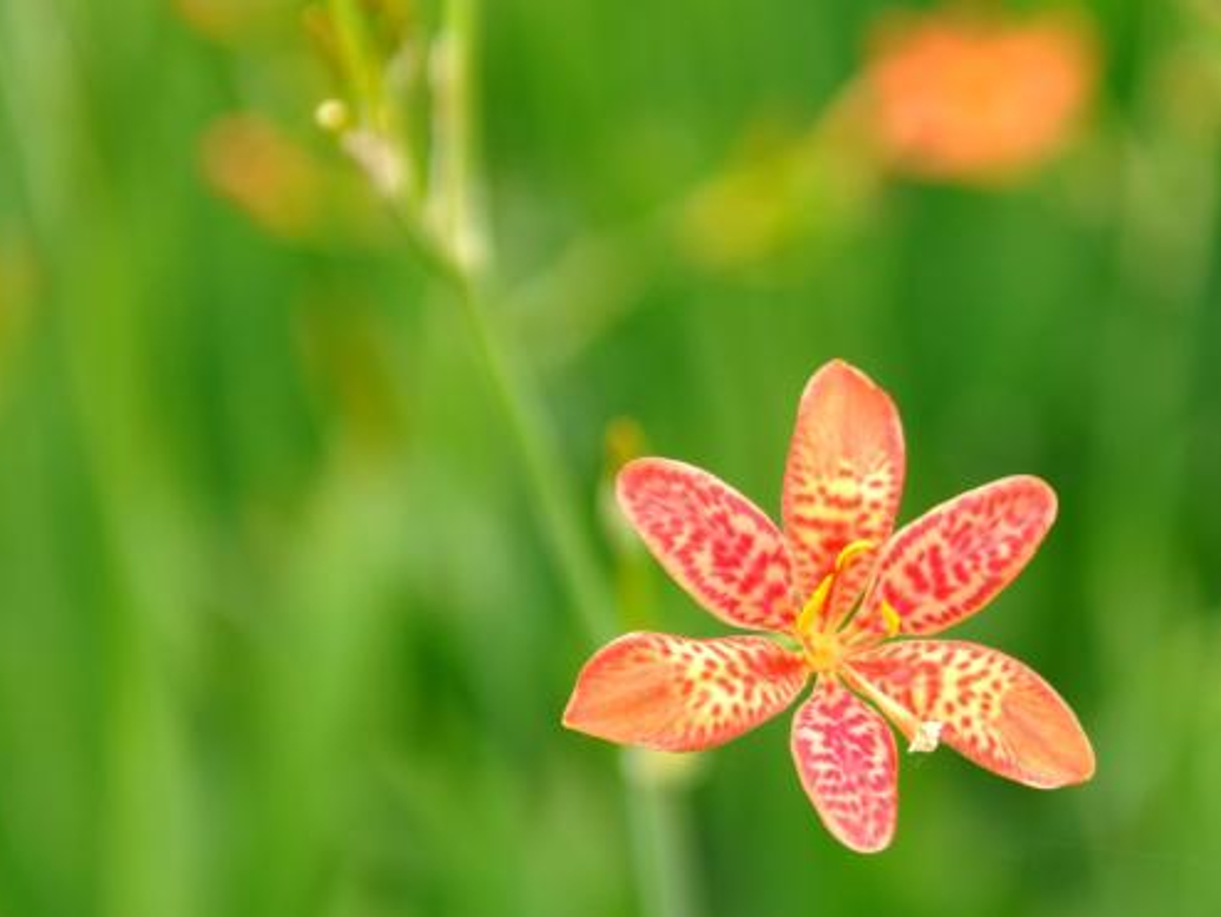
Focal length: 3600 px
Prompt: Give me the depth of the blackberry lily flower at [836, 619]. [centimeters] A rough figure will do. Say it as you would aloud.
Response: thirty-seven centimetres

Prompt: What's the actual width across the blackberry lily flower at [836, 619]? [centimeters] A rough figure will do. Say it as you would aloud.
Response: five centimetres

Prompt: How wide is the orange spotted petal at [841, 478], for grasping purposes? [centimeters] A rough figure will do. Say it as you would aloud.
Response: one centimetre

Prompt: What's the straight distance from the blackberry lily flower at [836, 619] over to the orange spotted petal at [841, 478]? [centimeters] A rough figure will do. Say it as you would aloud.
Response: two centimetres

